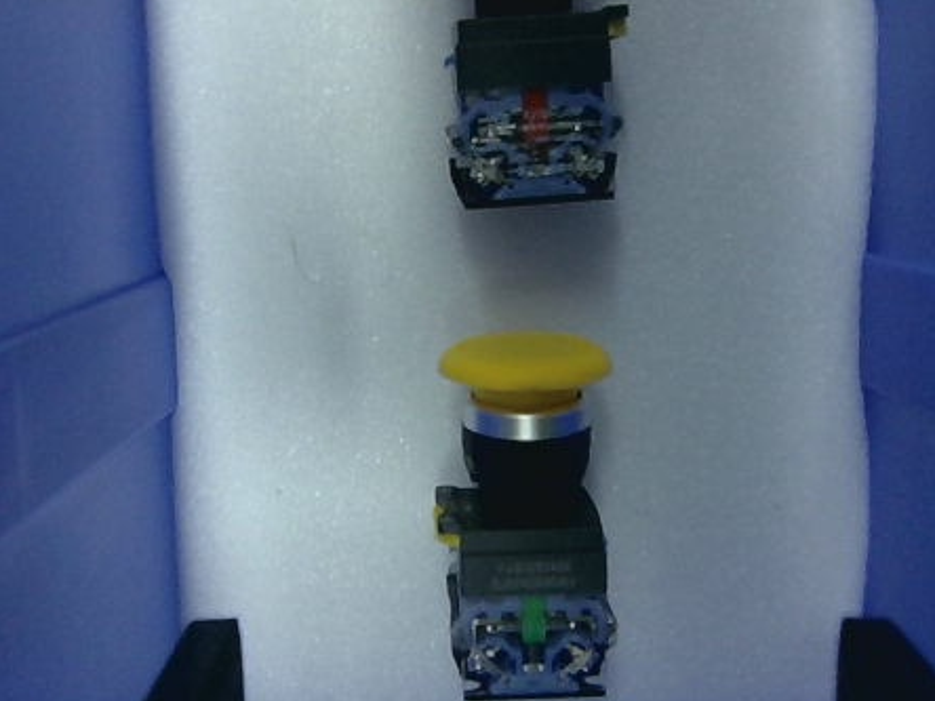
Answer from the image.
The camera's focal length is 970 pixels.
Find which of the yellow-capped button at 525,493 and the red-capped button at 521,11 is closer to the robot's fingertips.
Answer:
yellow-capped button
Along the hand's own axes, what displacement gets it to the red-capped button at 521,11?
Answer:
3 mm left, 110 mm up and 52 mm forward
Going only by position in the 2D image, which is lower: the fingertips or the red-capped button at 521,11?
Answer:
the fingertips
